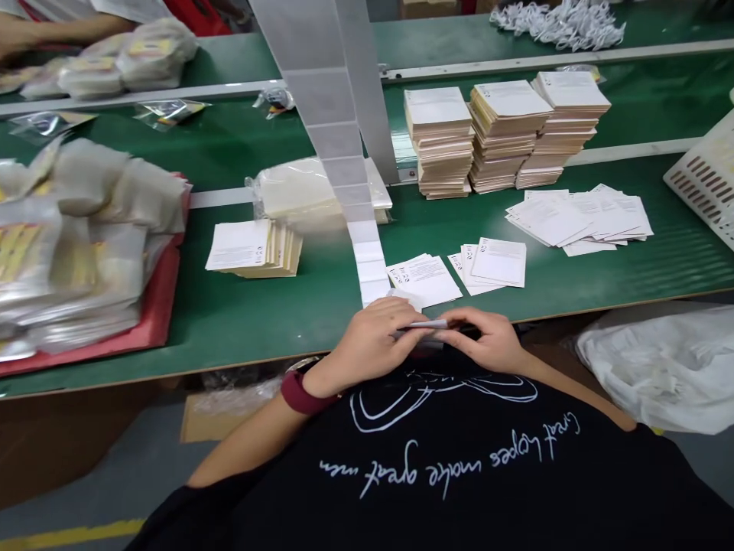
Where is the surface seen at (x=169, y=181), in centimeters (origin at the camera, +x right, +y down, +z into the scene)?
(-29.5, -19.5, 46.2)

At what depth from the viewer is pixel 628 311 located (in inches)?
19.61

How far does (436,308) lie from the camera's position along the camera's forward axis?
13.00 inches

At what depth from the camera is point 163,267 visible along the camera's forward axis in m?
0.440

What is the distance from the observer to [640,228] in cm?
27.3

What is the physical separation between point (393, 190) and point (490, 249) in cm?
22.7

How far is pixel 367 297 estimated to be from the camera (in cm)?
34.6

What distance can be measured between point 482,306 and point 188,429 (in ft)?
3.137

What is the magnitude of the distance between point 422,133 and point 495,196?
189 millimetres

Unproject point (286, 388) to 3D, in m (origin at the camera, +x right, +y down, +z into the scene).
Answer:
(-0.073, 0.143, 0.257)

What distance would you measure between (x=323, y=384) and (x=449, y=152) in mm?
380

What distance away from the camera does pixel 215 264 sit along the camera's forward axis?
0.370 meters

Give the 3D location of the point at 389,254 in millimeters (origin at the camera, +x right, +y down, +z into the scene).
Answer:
(36, -42, 374)

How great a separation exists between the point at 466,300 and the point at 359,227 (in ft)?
0.694

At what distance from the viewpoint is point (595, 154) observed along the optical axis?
1.201 ft

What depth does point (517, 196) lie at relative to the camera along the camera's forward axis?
371 millimetres

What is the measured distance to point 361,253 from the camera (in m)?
0.383

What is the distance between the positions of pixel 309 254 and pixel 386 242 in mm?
144
